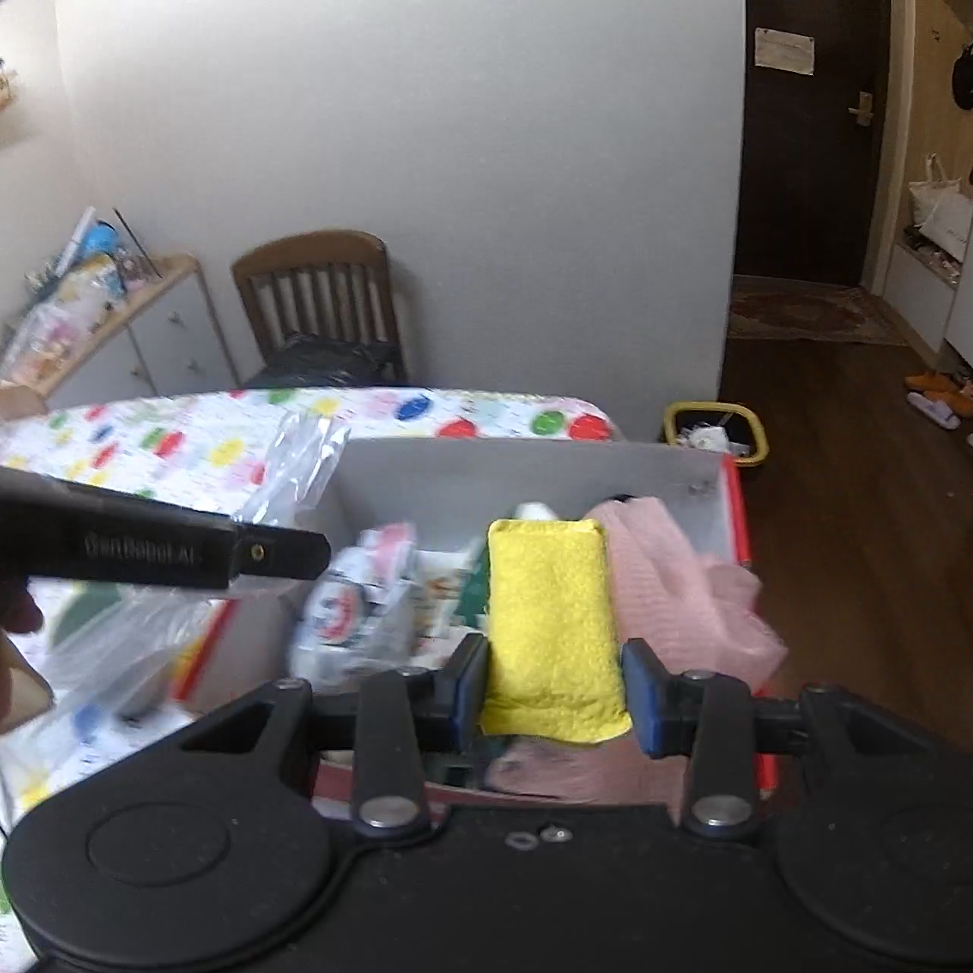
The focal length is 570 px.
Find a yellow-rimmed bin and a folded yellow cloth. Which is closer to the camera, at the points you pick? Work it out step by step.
Yellow-rimmed bin: at (714, 432), depth: about 132.4 cm
Folded yellow cloth: at (551, 621), depth: about 14.6 cm
Depths: 14.6 < 132.4
Closer to the camera: folded yellow cloth
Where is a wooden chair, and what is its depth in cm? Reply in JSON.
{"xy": [319, 302], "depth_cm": 120.7}
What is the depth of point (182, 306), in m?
1.092
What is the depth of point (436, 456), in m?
0.366
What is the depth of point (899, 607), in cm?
123.1
